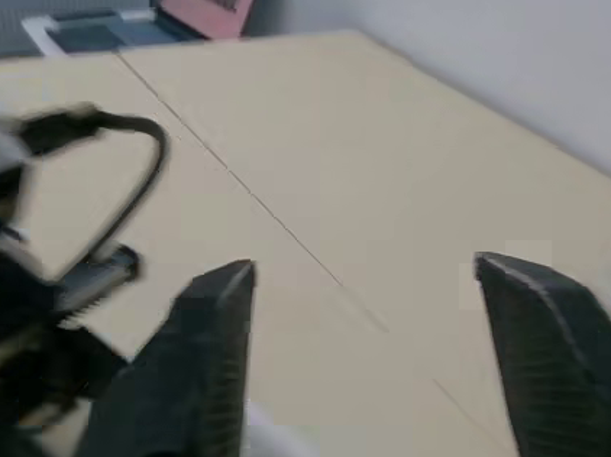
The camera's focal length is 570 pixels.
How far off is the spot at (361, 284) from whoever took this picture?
roughly 0.420 m
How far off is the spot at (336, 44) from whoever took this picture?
roughly 0.823 m
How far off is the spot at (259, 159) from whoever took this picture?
roughly 0.536 m
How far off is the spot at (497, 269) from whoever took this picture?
roughly 0.092 m
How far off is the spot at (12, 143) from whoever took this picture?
roughly 0.145 m
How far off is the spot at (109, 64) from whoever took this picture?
roughly 0.676 m
